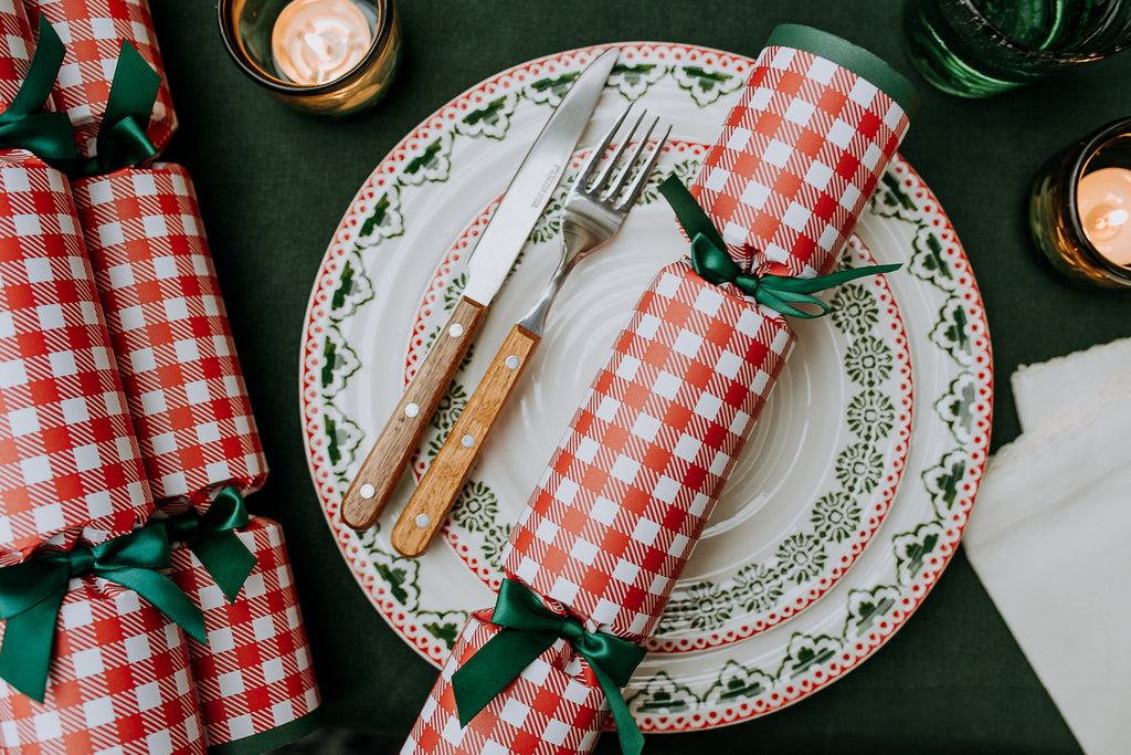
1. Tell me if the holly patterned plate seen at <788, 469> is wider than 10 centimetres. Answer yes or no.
yes
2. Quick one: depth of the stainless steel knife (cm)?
Around 33 centimetres.
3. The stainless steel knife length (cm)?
Probably 21 centimetres.
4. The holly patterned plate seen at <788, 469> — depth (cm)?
Close to 34 centimetres.
